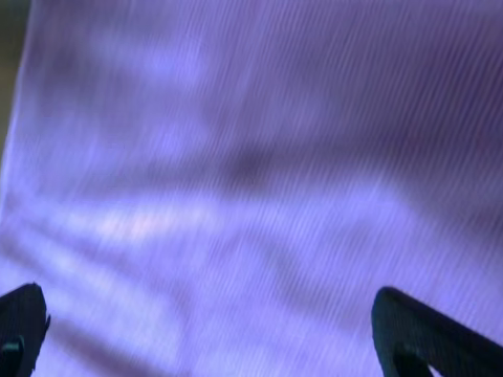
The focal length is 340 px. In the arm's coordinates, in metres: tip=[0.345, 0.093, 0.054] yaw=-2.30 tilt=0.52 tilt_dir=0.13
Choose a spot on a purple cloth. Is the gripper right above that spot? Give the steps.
Purple cloth: at (275, 155)
Where the gripper would land: (262, 251)
Error right in the picture ≈ 0.005 m
Error up in the picture ≈ 0.043 m
Picture right, in the arm's axes = (cos(yaw), sin(yaw)) = (cos(-2.30), sin(-2.30)) = (-0.666, -0.746)
Picture up, in the arm's axes = (-sin(yaw), cos(yaw)) = (0.746, -0.666)
Move = error right · picture right + error up · picture up = 0.005 · (-0.666, -0.746) + 0.043 · (0.746, -0.666) = (0.029, -0.032) m
Goal = tip + move = (0.345, 0.093) + (0.029, -0.032) = (0.374, 0.061) m
Distance to move = √(0.029² + (-0.032)²) = 0.043 m
Lined up (within 0.02 m)? 0.043 ≥ 0.02, so no
